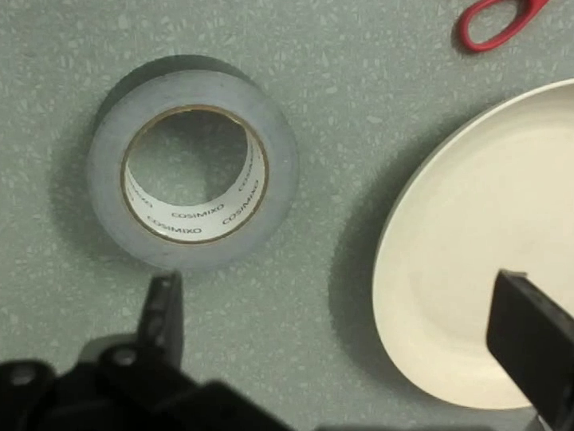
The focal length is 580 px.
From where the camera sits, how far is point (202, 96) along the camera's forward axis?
11.72 inches

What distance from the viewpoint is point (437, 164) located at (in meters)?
0.389

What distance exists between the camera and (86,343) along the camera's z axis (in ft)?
1.318

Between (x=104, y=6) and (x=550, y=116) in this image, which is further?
(x=550, y=116)

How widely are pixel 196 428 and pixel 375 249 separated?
0.346 meters

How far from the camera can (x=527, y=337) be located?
0.147 meters

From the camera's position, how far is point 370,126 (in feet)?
1.257

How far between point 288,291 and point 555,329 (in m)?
0.294

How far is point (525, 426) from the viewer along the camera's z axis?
0.530 metres

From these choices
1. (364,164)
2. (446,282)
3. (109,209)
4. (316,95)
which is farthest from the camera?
(446,282)

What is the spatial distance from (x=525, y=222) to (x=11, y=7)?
363 mm

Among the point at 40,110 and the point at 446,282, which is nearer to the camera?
the point at 40,110

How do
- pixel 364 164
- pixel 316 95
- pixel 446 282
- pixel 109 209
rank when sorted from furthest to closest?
pixel 446 282
pixel 364 164
pixel 316 95
pixel 109 209

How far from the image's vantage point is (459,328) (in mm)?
462

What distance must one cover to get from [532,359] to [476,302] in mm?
322

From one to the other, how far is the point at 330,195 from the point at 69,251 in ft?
0.581

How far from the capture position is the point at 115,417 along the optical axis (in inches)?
4.28

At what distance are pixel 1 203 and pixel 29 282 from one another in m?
0.058

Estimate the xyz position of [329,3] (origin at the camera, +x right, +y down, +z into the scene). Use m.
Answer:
(0.024, -0.123, 0.346)

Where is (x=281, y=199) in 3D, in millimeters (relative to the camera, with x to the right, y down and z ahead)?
(-3, -9, 334)

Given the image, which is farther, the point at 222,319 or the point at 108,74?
the point at 222,319

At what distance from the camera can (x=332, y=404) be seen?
0.477m

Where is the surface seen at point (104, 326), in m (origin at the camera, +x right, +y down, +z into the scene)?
(-0.128, 0.078, 0.400)
